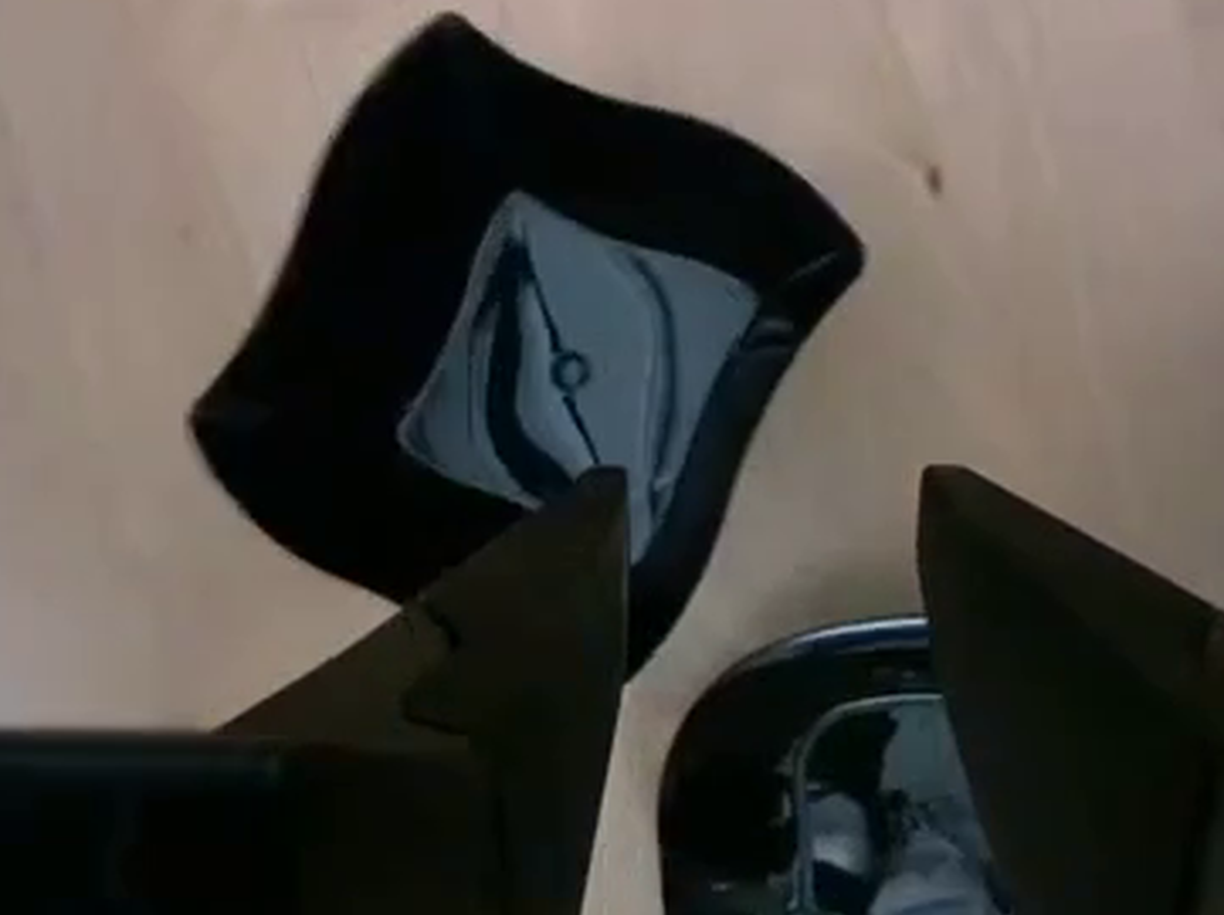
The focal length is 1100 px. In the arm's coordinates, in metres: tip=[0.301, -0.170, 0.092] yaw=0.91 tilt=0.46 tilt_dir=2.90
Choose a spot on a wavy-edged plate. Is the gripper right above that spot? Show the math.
Wavy-edged plate: pixel (534, 350)
Spot straight below the gripper: (802, 462)
Offset right in the picture ~ -0.047 m
Offset up in the picture ~ 0.021 m
Picture right, in the arm's axes = (cos(yaw), sin(yaw)) = (cos(0.91), sin(0.91)) = (0.614, 0.790)
Picture up, in the arm's axes = (-sin(yaw), cos(yaw)) = (-0.790, 0.614)
Move = offset right * picture right + offset up * picture up = -0.047 * (0.614, 0.790) + 0.021 * (-0.790, 0.614) = (-0.045, -0.024) m
New position = tip + move = (0.301, -0.170) + (-0.045, -0.024) = (0.256, -0.194) m
Distance to move = sqrt((-0.045)**2 + (-0.024)**2) = 0.051 m
Lined up (within 0.02 m)? 0.051 >= 0.02, so no
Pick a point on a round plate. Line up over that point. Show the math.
Round plate: pixel (818, 764)
Spot straight below the gripper: (802, 462)
Offset right in the picture ~ 0.003 m
Offset up in the picture ~ -0.050 m
Picture right, in the arm's axes = (cos(yaw), sin(yaw)) = (cos(0.91), sin(0.91)) = (0.614, 0.790)
Picture up, in the arm's axes = (-sin(yaw), cos(yaw)) = (-0.790, 0.614)
Move = offset right * picture right + offset up * picture up = 0.003 * (0.614, 0.790) + (-0.050) * (-0.790, 0.614) = (0.041, -0.028) m
New position = tip + move = (0.301, -0.170) + (0.041, -0.028) = (0.342, -0.198) m
Distance to move = sqrt(0.041**2 + (-0.028)**2) = 0.050 m
Lined up before the move (within 0.02 m)? 0.050 >= 0.02, so no
